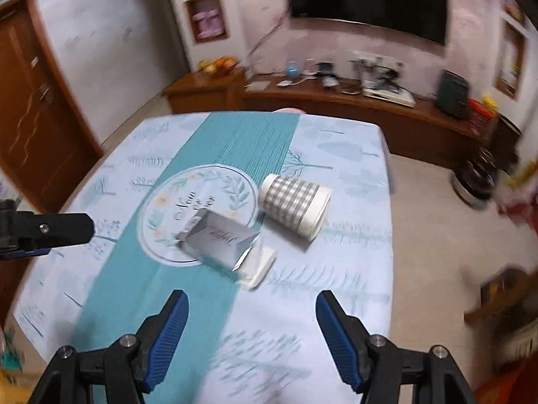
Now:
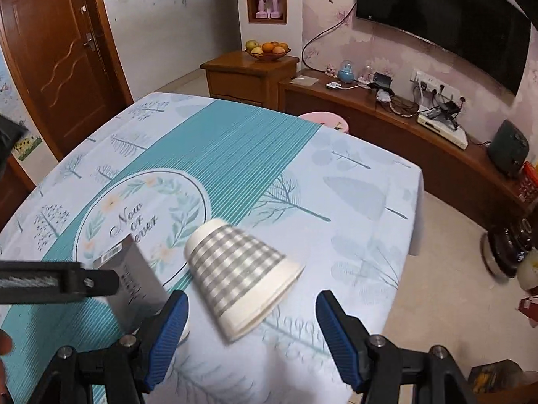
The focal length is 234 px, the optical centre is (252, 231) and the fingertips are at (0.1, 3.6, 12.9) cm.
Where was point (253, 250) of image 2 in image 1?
[300, 187]
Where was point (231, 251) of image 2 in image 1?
[288, 191]
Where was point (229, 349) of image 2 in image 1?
[307, 253]
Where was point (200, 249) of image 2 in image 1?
[268, 196]
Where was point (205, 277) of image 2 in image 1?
[278, 211]
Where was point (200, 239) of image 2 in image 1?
[266, 190]
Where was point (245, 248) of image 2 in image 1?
[295, 187]
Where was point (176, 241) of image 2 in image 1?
[238, 204]
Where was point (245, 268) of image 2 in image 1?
[299, 198]
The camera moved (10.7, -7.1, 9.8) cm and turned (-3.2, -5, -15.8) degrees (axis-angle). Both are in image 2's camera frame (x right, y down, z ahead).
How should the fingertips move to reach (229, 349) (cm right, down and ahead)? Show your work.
Same point in image 1: (307, 253)
Lens distortion: large, but it has little effect on this depth
Corrected for the turn = (307, 253) rotated by (3.2, 5, 15.8) degrees = (322, 258)
Disparity in x = 322 − 229 = 93 px
Pixels from centre = 322 − 252 = 70 px
Depth = (focal length × move right − pixels from centre × move ahead) / disparity = (234 × 10.7 − 70 × 9.8) / 93 = (2503.8 − 686) / 93 = 1817.8 / 93 = 19.5 cm
Right of the camera ≈ -2.1 cm
Down from the camera ≈ 10.9 cm
From the fingertips = (right, down, depth) − fingertips = (-2.1, 10.9, 19.5) − (0.1, 3.6, 12.9) = (-2.2, 7.3, 6.6) cm
Between the fingers? no
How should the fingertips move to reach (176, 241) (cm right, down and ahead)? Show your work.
Same point in image 1: (238, 204)
Lens distortion: small
Corrected for the turn = (238, 204) rotated by (3.2, 5, 15.8) degrees = (268, 191)
Disparity in x = 268 − 176 = 92 px
Pixels from centre = 268 − 252 = 16 px
Depth = (focal length × move right − pixels from centre × move ahead) / disparity = (234 × 10.7 − 16 × 9.8) / 92 = (2503.8 − 156.8) / 92 = 2347 / 92 = 25.5 cm
Right of the camera ≈ -8.6 cm
Down from the camera ≈ 1.1 cm
From the fingertips = (right, down, depth) − fingertips = (-8.6, 1.1, 25.5) − (0.1, 3.6, 12.9) = (-8.7, -2.5, 12.6) cm
Between the fingers? no
